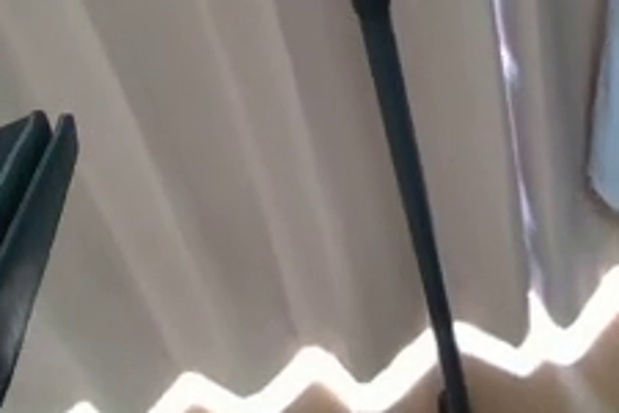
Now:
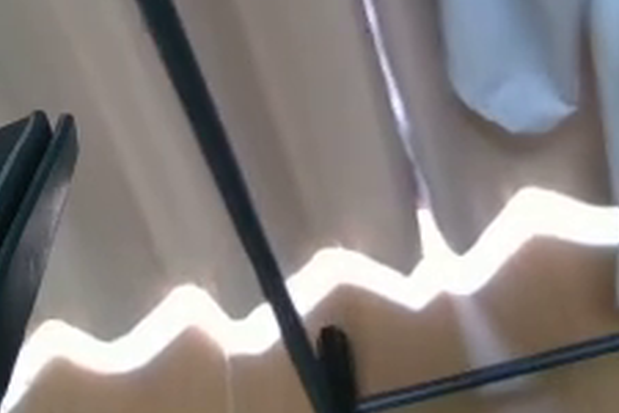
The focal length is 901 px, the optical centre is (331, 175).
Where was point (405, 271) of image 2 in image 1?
[514, 342]
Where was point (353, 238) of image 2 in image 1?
[467, 311]
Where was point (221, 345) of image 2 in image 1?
[346, 402]
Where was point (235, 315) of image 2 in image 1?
[361, 377]
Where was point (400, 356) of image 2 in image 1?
out of view
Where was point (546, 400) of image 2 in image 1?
out of view
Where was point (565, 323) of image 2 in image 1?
out of view
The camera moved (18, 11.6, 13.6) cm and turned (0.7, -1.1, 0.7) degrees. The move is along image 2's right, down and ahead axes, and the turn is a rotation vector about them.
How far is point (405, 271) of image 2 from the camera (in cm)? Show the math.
Match in image 1: (514, 342)
Lens distortion: small
With the camera's turn undone = (514, 342) rotated by (-0.7, 1.1, -0.7) degrees = (535, 352)
Parallax in x = 535 - 405 = 130 px
Pixels from centre = 535 - 331 = 204 px
Depth = (focal length × move right - pixels from centre × move ahead) / parallax = (901 × 18 - 204 × 13.6) / 130 = (16218 - 2774.4) / 130 = 13443.6 / 130 = 103.4 cm
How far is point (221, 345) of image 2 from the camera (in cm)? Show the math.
Match in image 1: (346, 402)
Lens distortion: small
With the camera's turn undone = (346, 402) rotated by (-0.7, 1.1, -0.7) degrees = (366, 414)
Parallax in x = 366 - 221 = 145 px
Pixels from centre = 366 - 331 = 35 px
Depth = (focal length × move right - pixels from centre × move ahead) / parallax = (901 × 18 - 35 × 13.6) / 145 = (16218 - 476) / 145 = 15742 / 145 = 108.6 cm
